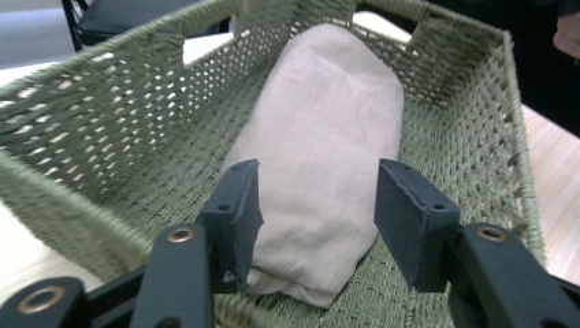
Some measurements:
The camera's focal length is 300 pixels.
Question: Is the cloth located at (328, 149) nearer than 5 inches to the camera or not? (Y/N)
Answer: N

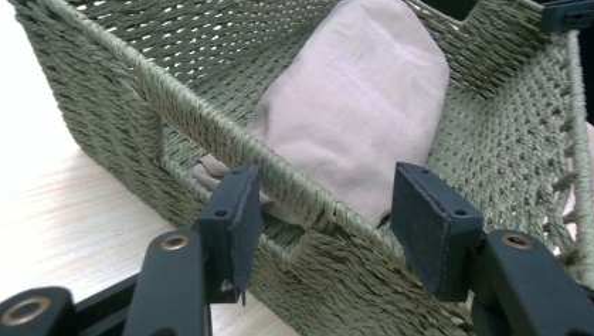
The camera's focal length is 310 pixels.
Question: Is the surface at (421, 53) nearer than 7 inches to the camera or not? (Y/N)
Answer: N

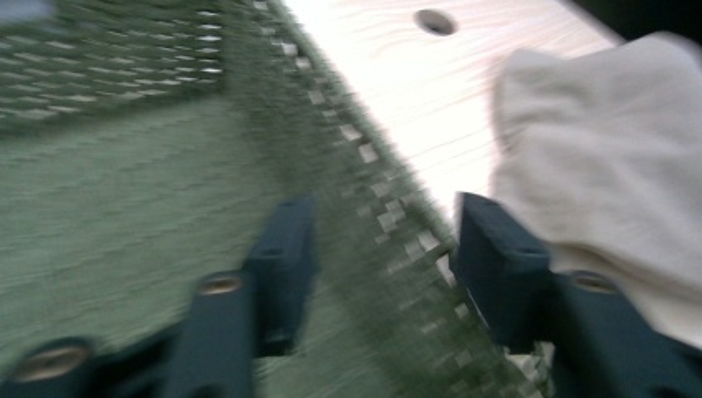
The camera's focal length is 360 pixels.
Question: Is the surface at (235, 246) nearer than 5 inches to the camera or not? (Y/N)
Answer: N

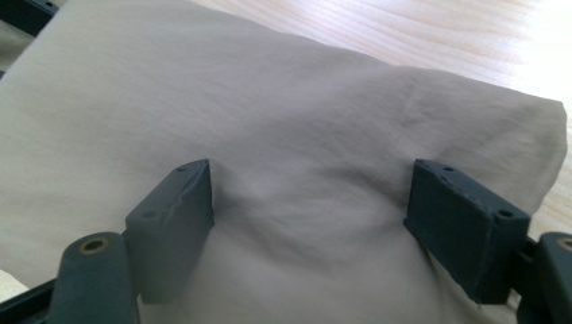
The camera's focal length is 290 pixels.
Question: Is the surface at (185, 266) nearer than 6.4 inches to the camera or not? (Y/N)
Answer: Y

